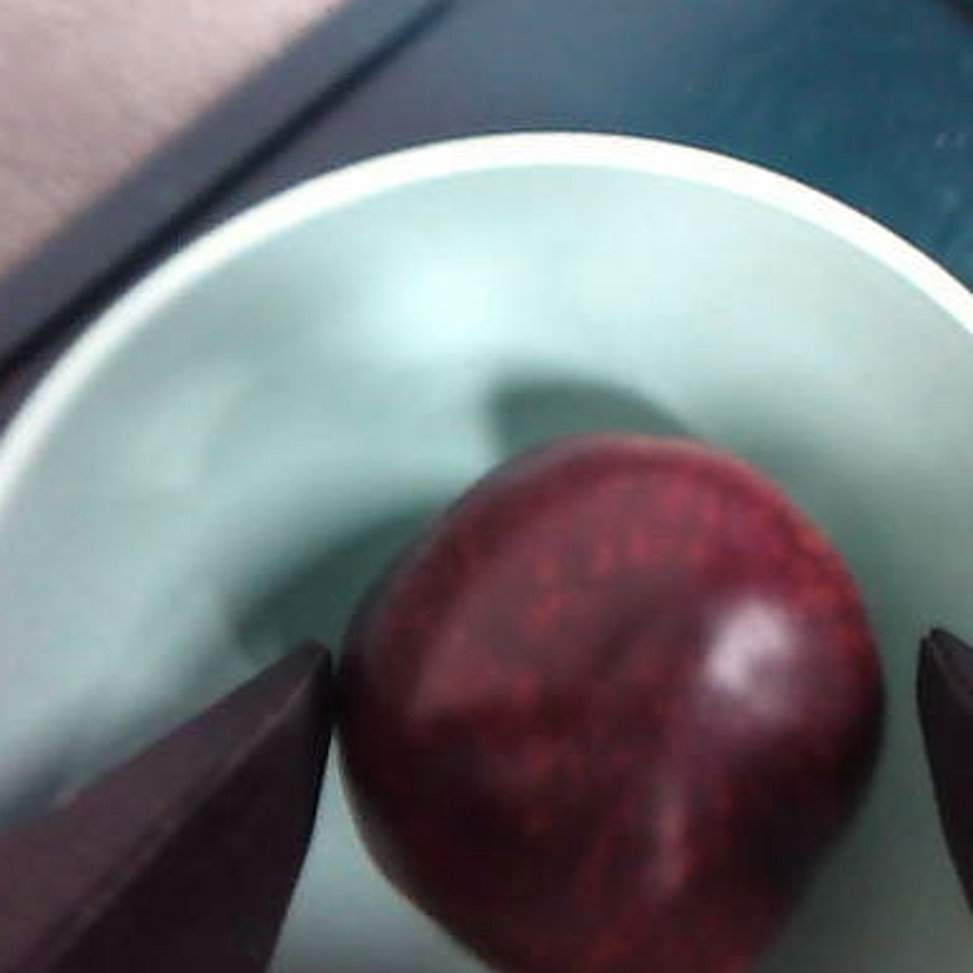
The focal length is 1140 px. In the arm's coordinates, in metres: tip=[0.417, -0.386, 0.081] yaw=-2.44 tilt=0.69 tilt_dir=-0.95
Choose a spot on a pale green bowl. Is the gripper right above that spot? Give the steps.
Pale green bowl: pixel (209, 442)
Where the gripper would land: (639, 669)
Error right in the picture ≈ -0.050 m
Error up in the picture ≈ 0.026 m
Picture right, in the arm's axes = (cos(yaw), sin(yaw)) = (cos(-2.44), sin(-2.44)) = (-0.764, -0.645)
Picture up, in the arm's axes = (-sin(yaw), cos(yaw)) = (0.645, -0.764)
Move = error right · picture right + error up · picture up = -0.050 · (-0.764, -0.645) + 0.026 · (0.645, -0.764) = (0.055, 0.012) m
New position = tip + move = (0.417, -0.386) + (0.055, 0.012) = (0.472, -0.374) m
Length of the move = √(0.055² + 0.012²) = 0.056 m
Lined up (within 0.02 m)? 0.056 ≥ 0.02, so no
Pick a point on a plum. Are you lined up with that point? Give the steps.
Plum: pixel (613, 710)
Where the gripper would land: (639, 669)
Error right in the picture ≈ -0.005 m
Error up in the picture ≈ -0.005 m
Picture right, in the arm's axes = (cos(yaw), sin(yaw)) = (cos(-2.44), sin(-2.44)) = (-0.764, -0.645)
Picture up, in the arm's axes = (-sin(yaw), cos(yaw)) = (0.645, -0.764)
Move = error right · picture right + error up · picture up = -0.005 · (-0.764, -0.645) + (-0.005) · (0.645, -0.764) = (0.001, 0.007) m
New position = tip + move = (0.417, -0.386) + (0.001, 0.007) = (0.418, -0.379) m
Length of the move = √(0.001² + 0.007²) = 0.007 m
Lined up (within 0.02 m)? 0.007 < 0.02, so yes
